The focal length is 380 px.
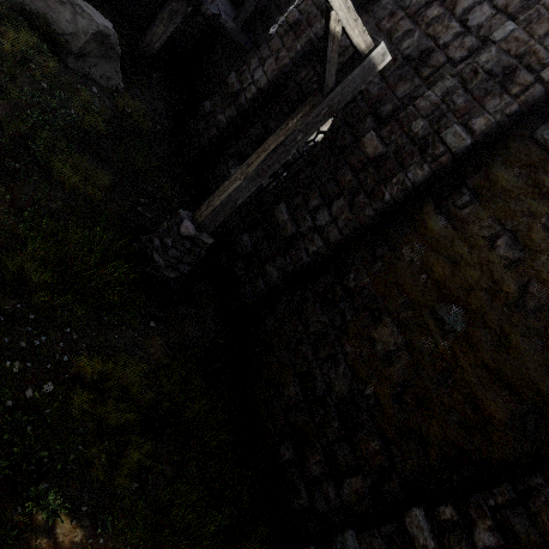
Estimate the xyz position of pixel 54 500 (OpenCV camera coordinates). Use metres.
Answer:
(-2.22, 2.29, 3.79)

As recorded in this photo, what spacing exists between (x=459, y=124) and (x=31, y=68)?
694cm

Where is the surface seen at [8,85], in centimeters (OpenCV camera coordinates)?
(-402, -284, 600)

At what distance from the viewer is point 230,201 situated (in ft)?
19.5

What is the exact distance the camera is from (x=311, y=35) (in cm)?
850

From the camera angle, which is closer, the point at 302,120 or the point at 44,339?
the point at 44,339

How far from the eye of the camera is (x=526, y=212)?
16.6 feet

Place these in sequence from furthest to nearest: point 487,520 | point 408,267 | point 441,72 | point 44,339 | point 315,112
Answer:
point 441,72 > point 408,267 > point 315,112 > point 44,339 > point 487,520

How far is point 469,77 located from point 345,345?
14.7 ft

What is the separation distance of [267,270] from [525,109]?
453 centimetres

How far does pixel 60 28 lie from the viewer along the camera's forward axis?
7424mm

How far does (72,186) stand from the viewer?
6.46 metres

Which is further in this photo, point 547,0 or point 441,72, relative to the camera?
point 441,72

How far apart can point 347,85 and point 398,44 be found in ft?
10.3

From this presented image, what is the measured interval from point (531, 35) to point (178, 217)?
5.73 metres

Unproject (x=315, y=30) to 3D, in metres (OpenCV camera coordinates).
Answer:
(0.89, -5.19, 8.45)

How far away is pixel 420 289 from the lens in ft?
18.4

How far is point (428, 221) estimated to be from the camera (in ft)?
19.3

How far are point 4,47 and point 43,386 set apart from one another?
215 inches

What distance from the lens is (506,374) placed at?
4.59 m

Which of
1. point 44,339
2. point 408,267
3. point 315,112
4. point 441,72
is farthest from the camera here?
point 441,72

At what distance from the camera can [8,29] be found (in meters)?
6.55

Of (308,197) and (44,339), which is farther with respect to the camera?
(308,197)
